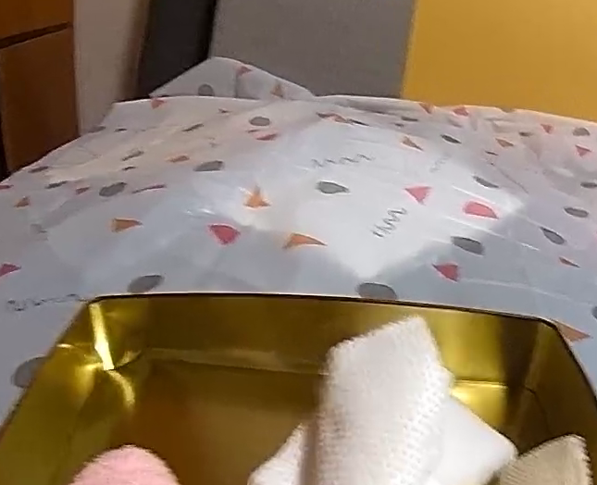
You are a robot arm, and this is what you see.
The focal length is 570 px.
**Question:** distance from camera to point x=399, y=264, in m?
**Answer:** 0.46

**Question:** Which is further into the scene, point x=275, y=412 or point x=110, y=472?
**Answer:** point x=275, y=412

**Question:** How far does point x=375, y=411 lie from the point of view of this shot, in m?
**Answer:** 0.24

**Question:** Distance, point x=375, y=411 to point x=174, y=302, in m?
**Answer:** 0.15

